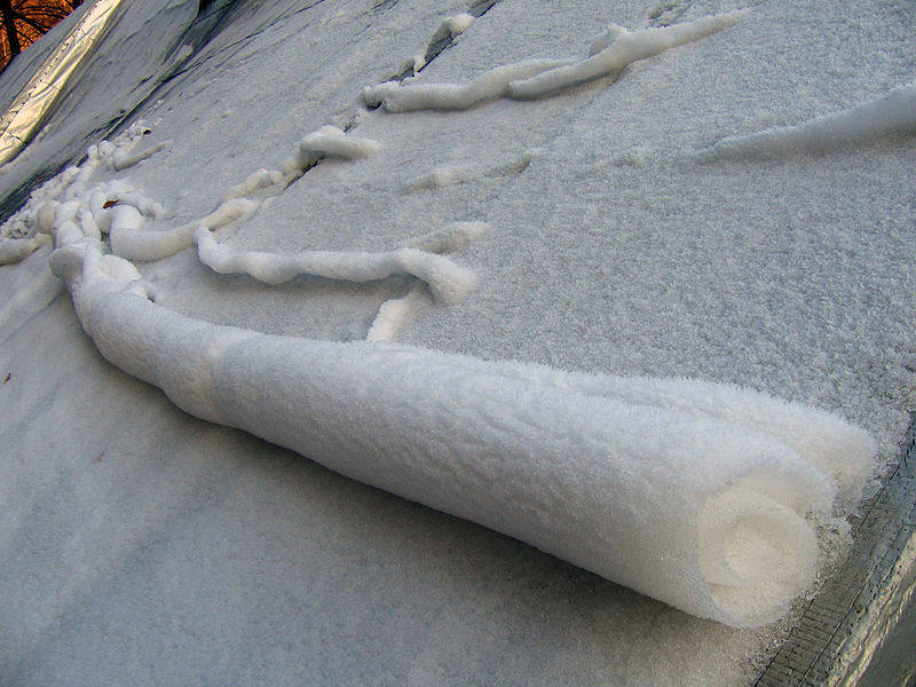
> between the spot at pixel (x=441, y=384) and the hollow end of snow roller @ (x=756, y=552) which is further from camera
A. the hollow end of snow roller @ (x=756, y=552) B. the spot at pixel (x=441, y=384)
B
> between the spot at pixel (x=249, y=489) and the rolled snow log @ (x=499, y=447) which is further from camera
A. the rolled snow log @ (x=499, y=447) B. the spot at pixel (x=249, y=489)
B
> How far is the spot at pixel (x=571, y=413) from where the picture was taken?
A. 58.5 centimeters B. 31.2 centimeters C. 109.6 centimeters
A
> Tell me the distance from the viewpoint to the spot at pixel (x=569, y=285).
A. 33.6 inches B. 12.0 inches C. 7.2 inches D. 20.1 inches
A
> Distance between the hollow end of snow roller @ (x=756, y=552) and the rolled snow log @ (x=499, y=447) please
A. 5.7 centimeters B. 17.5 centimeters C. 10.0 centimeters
B
